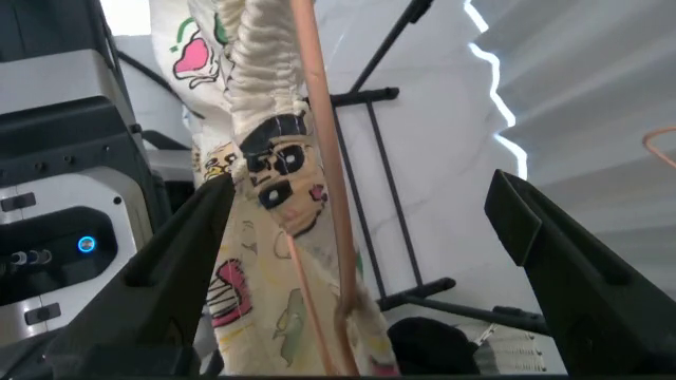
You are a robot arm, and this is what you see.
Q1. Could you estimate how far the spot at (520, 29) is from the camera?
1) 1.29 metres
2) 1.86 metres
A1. 1

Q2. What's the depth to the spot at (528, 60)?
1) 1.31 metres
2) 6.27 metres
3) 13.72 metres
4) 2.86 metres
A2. 1

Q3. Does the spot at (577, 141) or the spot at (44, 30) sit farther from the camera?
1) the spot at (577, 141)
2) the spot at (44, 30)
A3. 1

